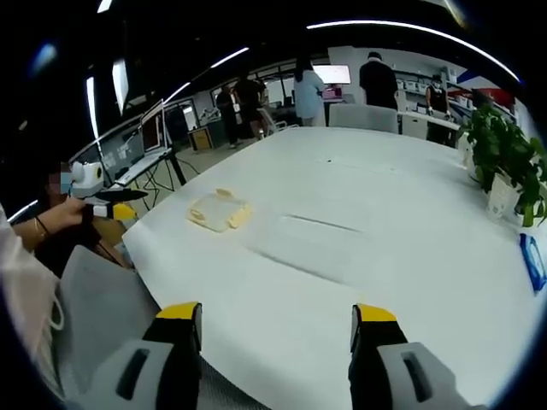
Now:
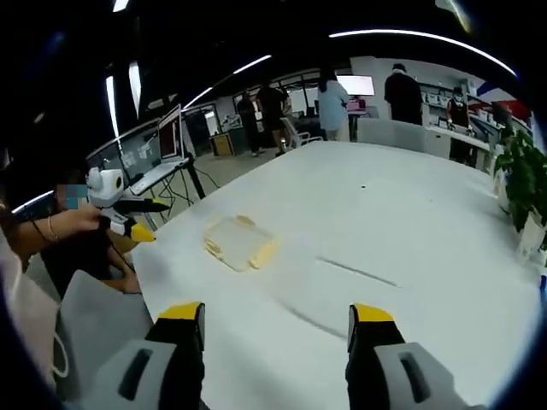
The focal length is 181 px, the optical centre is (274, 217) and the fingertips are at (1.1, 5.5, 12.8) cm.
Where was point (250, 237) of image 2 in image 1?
[229, 206]
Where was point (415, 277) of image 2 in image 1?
[381, 226]
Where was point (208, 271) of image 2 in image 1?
[192, 235]
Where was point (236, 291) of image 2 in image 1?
[217, 247]
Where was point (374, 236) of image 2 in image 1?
[342, 197]
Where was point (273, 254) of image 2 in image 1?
[250, 216]
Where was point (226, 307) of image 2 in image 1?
[209, 261]
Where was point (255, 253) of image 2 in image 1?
[233, 216]
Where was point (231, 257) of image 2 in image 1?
[212, 222]
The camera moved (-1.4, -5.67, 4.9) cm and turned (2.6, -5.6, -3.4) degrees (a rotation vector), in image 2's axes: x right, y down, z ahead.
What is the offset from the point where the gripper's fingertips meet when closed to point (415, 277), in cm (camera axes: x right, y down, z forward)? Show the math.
In image 1: (381, 226)
Lens distortion: too large to triangulate
Depth by eye ~ 21.1 cm
Right of the camera ~ 22.5 cm
Down from the camera ~ 9.5 cm
Offset = (right, down, depth) - fingertips = (22.5, 9.5, 21.1) - (1.1, 5.5, 12.8) = (21.4, 4.0, 8.3) cm
If I closed now, would that point be between the fingertips? no
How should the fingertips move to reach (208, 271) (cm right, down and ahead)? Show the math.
In image 1: (192, 235)
Lens distortion: too large to triangulate
Depth by eye ~ 32.6 cm
Right of the camera ~ -12.9 cm
Down from the camera ~ 10.4 cm
Offset = (right, down, depth) - fingertips = (-12.9, 10.4, 32.6) - (1.1, 5.5, 12.8) = (-14.0, 4.9, 19.8) cm
If I closed now, would that point be between the fingertips? no
